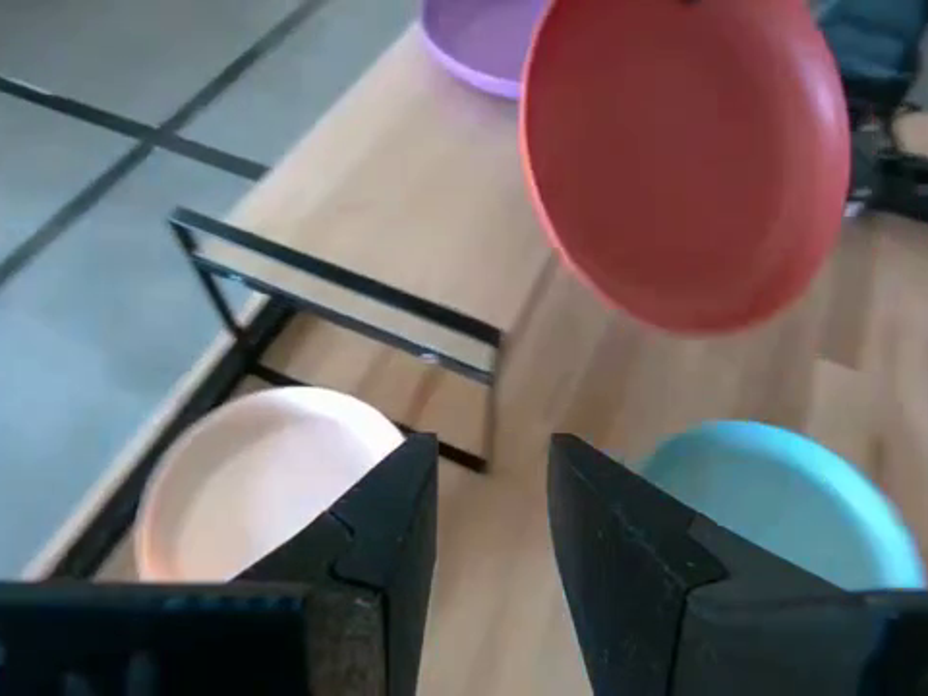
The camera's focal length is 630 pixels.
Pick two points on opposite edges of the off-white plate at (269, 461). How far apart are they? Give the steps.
Real span: about 17.7 cm
Edges: (137, 567), (347, 396)
Span in the image = sqrt((347 - 137)^2 + (567 - 396)^2) = 271 px
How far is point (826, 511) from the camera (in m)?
0.432
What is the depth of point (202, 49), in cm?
245.0
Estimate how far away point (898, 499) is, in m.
0.438
